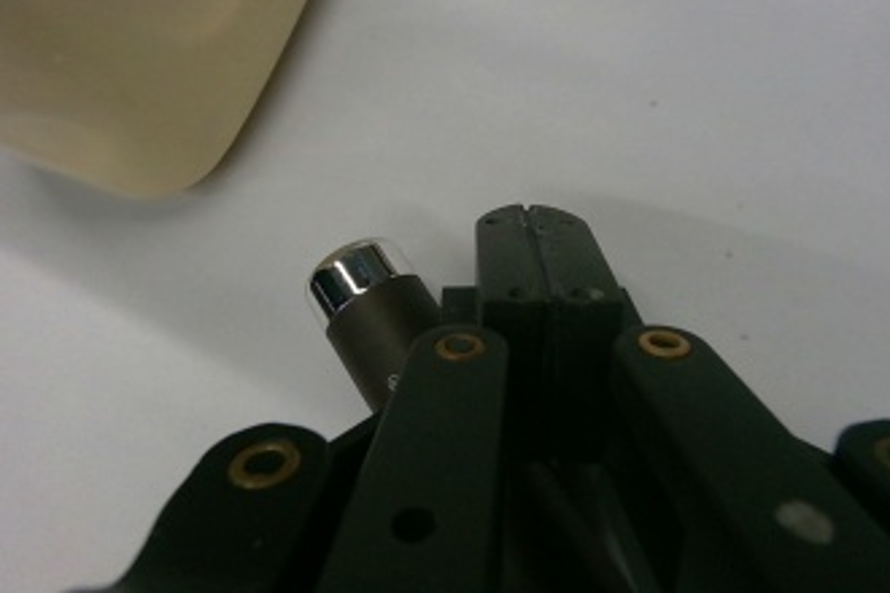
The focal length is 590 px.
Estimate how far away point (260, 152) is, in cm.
13.6
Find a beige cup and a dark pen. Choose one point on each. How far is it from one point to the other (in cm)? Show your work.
Beige cup: pixel (103, 55), depth ≈ 9.4 cm
Dark pen: pixel (373, 314), depth ≈ 9.2 cm
Offset across the image ≈ 6.1 cm
Depth offset = 9.4 − 9.2 = 0.2 cm
Distance = √(offset across the image² + depth offset²) = √(6.1² + 0.2²) = 6.1 cm
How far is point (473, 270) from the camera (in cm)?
11.2
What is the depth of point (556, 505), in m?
0.08
